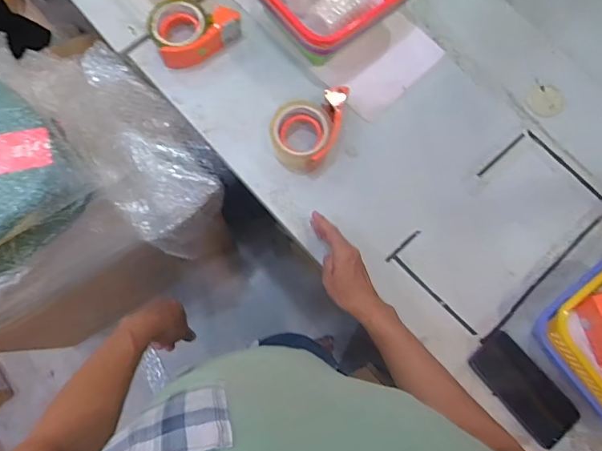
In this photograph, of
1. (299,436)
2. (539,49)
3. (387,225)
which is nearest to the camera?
(299,436)

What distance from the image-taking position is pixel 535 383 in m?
0.74

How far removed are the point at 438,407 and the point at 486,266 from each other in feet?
0.95

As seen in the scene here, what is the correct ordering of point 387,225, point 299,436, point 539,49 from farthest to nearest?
1. point 539,49
2. point 387,225
3. point 299,436

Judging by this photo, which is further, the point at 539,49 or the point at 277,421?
the point at 539,49

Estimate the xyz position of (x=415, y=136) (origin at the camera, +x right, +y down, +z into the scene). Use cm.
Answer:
(19.6, -15.3, 78.1)

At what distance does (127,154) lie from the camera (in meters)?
0.86

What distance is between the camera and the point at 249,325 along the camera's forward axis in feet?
4.72

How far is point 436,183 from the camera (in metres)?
0.77

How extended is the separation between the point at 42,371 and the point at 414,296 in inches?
47.44

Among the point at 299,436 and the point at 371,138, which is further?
the point at 371,138

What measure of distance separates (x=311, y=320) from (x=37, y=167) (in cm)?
100.5

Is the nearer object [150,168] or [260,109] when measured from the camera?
[260,109]

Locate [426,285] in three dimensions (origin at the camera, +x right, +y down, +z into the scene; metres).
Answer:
(0.200, 0.096, 0.738)

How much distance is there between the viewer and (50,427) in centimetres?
41.3

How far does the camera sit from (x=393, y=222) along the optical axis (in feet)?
2.48

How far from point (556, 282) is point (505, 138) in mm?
256

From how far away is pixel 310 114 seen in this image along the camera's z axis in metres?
0.73

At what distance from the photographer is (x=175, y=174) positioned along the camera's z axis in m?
0.87

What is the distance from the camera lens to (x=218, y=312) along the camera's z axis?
1.41 m

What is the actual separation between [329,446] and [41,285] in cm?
93.4

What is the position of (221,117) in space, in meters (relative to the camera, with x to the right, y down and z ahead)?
(-0.138, -0.187, 0.778)

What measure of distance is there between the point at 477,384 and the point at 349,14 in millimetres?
615
